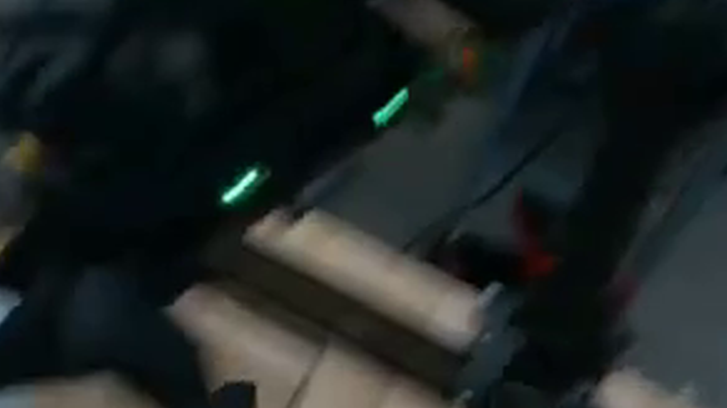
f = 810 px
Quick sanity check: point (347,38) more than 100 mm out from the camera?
yes
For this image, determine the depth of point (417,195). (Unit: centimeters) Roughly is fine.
292
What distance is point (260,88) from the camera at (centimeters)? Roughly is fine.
27
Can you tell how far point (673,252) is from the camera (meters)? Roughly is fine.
3.30
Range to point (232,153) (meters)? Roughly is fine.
0.28
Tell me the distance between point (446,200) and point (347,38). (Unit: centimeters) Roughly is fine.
270
